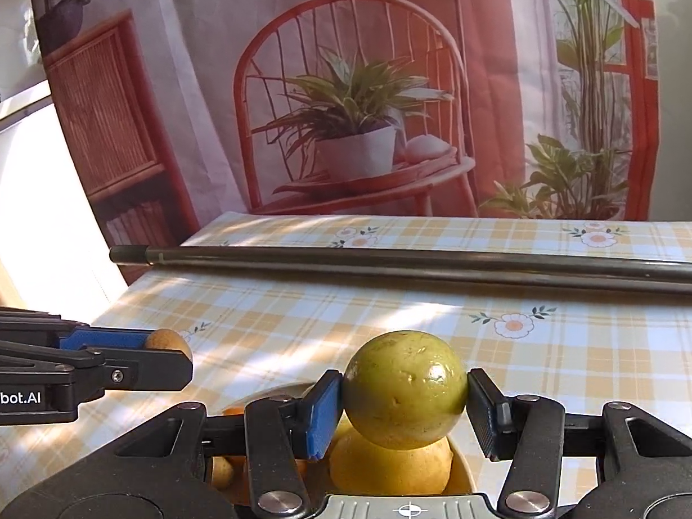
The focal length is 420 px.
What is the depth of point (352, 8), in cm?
57.8
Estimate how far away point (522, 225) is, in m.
0.46
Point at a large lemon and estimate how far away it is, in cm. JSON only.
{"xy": [407, 380], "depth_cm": 12.7}
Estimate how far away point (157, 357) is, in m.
0.16
